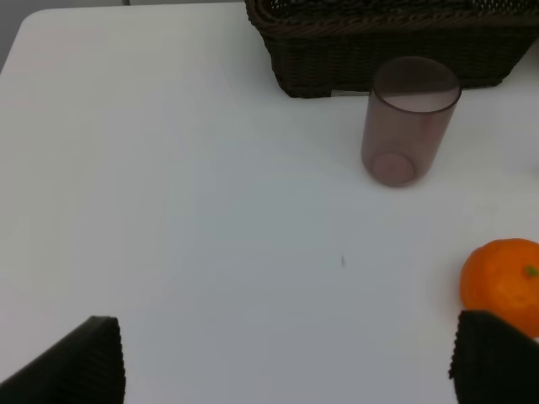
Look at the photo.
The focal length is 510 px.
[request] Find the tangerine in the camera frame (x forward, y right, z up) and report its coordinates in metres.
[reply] (0.358, 0.165, -0.059)
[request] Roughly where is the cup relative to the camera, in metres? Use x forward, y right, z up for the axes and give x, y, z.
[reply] (0.398, 0.109, 0.058)
